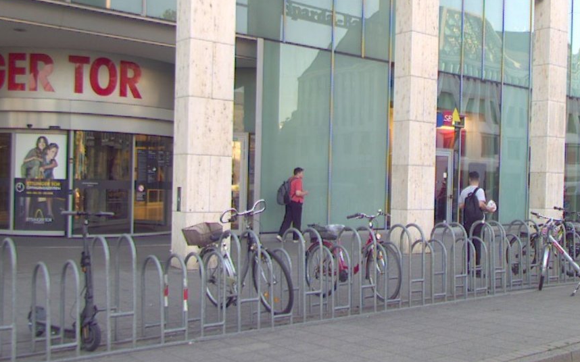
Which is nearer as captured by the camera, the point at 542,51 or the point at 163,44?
the point at 163,44

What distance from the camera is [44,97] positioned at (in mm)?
15397

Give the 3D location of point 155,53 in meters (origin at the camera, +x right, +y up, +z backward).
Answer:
(-3.10, 2.87, -15.98)

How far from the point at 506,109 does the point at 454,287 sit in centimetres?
1316

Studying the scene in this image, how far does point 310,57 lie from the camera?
54.2 feet

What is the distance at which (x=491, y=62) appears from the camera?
20.5 m

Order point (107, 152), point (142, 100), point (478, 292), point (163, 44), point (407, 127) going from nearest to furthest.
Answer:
1. point (478, 292)
2. point (407, 127)
3. point (163, 44)
4. point (142, 100)
5. point (107, 152)

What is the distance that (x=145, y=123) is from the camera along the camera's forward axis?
16.5 meters

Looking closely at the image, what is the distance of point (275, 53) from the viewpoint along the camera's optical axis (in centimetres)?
1596

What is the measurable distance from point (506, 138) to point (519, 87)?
5.83ft

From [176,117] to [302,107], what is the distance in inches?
222

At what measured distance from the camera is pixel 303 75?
16.4 metres

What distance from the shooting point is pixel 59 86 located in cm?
1542

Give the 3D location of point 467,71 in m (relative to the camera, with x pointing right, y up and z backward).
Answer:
(5.36, 3.19, -19.91)

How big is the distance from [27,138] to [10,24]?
3.15 m

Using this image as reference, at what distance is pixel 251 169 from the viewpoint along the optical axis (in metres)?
17.0

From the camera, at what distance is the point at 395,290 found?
9308 mm

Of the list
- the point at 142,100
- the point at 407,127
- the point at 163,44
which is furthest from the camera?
the point at 142,100

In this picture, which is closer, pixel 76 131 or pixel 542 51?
pixel 76 131

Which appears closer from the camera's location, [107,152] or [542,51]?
[542,51]

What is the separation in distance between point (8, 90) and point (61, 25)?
9.13 ft

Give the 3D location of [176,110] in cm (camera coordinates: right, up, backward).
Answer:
(-186, 112, -1126)

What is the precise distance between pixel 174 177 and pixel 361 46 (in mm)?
7960
